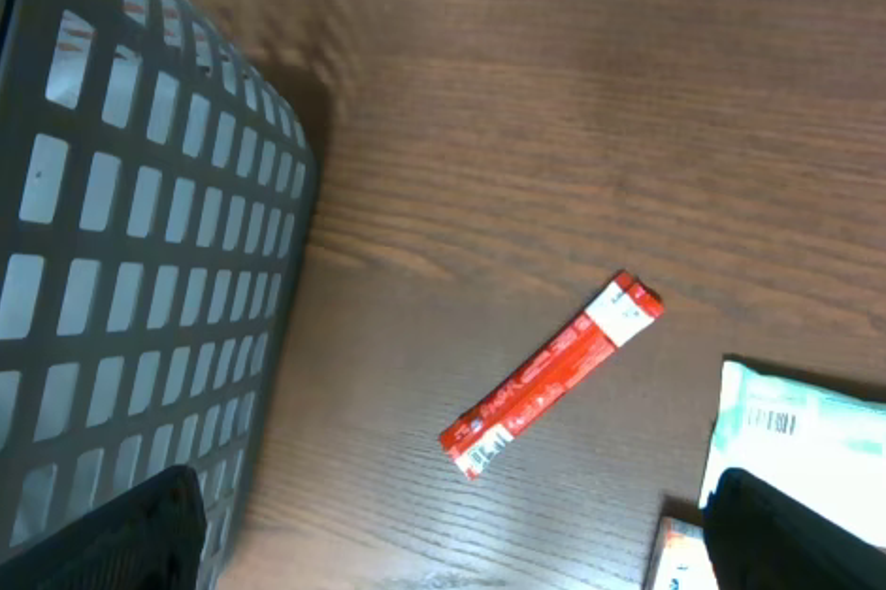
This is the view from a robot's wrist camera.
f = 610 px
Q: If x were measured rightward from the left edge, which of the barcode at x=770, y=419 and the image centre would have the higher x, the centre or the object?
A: the object
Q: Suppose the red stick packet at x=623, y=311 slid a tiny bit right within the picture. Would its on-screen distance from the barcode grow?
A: no
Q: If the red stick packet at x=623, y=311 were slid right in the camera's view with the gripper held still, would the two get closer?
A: no
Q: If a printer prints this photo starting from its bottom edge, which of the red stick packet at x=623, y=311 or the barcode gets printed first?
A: the barcode
